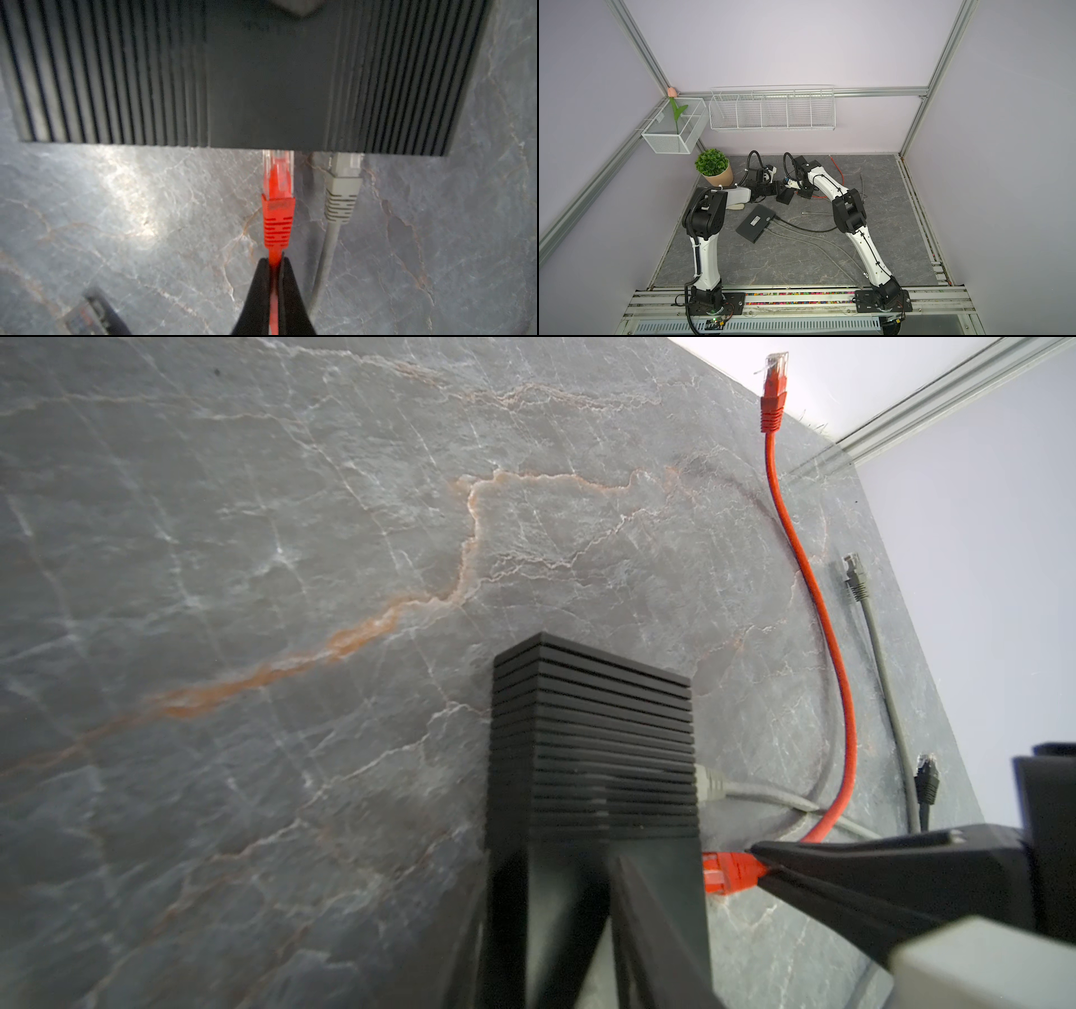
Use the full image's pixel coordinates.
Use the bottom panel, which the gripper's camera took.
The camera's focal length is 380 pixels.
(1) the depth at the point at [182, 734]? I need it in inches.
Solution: 3.1 inches
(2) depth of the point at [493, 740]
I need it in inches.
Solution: 4.4 inches
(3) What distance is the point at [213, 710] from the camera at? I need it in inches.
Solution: 3.2 inches
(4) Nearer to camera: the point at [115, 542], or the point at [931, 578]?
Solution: the point at [115, 542]
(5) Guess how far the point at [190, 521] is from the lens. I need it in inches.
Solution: 3.5 inches
